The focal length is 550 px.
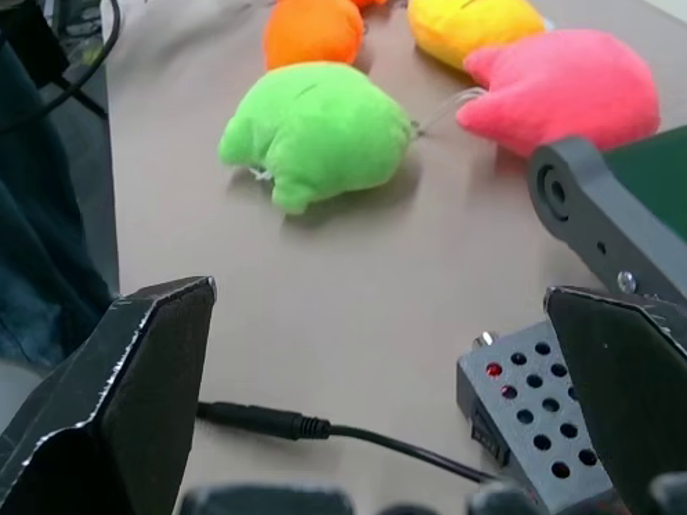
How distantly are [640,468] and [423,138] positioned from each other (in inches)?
11.87

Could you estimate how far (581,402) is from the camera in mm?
93

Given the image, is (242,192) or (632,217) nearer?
(632,217)

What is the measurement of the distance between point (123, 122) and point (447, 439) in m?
0.33

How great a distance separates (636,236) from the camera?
177 mm

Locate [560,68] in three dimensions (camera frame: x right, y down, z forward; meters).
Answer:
(0.108, -0.094, 0.272)

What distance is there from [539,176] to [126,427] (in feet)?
0.64

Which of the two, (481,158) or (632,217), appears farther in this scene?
(481,158)

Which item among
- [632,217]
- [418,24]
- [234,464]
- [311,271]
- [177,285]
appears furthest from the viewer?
[418,24]

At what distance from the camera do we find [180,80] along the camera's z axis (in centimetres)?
44.2

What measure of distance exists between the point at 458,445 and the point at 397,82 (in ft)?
0.90

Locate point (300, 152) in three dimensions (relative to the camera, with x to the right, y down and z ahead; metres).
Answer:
(-0.022, -0.055, 0.286)

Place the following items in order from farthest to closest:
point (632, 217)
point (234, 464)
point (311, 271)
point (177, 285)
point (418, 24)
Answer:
point (418, 24) > point (311, 271) > point (234, 464) > point (632, 217) > point (177, 285)

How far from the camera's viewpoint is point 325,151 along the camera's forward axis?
28.3cm

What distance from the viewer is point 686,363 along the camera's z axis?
2.61 inches

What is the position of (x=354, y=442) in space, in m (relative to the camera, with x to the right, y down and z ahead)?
(0.005, 0.077, 0.227)

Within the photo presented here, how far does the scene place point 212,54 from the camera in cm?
46.6

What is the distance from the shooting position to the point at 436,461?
201mm

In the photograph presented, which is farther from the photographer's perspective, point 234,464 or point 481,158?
point 481,158

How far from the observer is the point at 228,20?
1.669ft

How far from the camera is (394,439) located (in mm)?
210

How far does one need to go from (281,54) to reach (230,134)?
3.57 inches

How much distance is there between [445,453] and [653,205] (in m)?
0.12
